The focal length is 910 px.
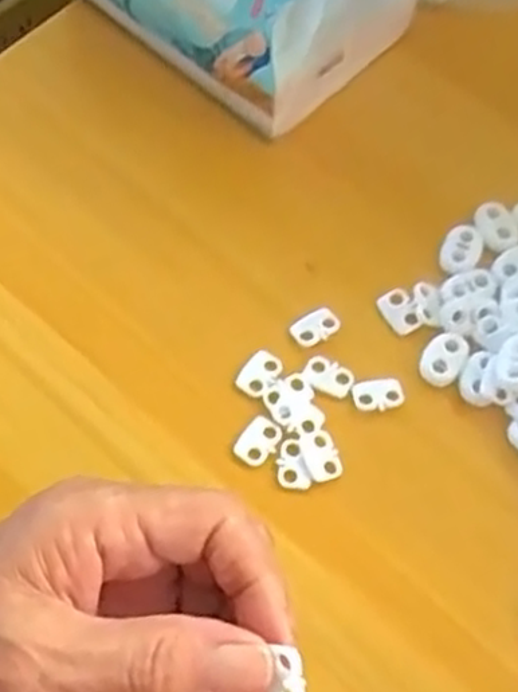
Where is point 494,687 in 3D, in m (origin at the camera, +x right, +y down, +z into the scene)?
(0.078, 0.113, 0.303)

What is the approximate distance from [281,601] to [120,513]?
5.1cm

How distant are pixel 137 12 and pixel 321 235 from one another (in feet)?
0.424

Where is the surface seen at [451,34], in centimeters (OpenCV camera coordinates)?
(8.7, -14.2, 43.0)

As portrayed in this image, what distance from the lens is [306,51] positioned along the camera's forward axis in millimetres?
366

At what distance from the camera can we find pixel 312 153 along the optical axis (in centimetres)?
39.5

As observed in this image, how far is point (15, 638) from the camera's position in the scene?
229mm

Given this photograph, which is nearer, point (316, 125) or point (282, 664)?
point (282, 664)

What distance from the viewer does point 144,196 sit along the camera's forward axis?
0.386 metres

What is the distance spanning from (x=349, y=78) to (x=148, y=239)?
117mm

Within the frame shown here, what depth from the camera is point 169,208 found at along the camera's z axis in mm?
384

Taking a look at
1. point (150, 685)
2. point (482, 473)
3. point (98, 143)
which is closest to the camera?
point (150, 685)

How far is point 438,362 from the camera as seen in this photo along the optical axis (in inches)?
13.70

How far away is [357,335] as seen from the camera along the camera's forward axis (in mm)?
357

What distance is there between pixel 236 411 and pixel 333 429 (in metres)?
0.036

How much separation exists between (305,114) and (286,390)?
131mm

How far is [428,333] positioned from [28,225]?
169 millimetres

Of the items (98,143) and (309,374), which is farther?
(98,143)

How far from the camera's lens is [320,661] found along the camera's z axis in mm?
301

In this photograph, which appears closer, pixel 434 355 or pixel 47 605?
pixel 47 605

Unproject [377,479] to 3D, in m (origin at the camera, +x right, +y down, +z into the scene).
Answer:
(0.042, 0.048, 0.329)

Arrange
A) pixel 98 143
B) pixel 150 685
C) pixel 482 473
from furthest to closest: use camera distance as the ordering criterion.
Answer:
pixel 98 143, pixel 482 473, pixel 150 685

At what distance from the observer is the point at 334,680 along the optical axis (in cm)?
29.9
